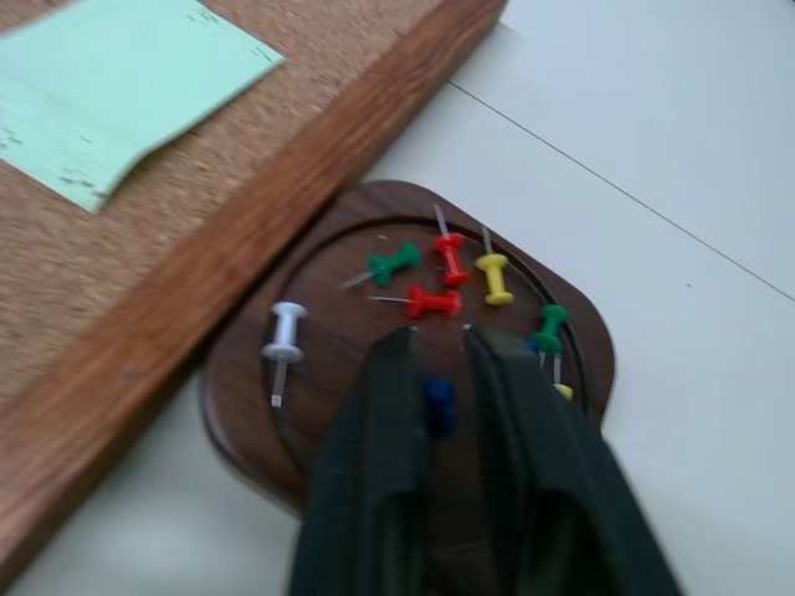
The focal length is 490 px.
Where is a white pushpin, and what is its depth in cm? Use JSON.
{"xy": [282, 350], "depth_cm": 10.8}
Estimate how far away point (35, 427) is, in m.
0.09
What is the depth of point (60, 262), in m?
0.10
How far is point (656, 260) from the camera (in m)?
0.18
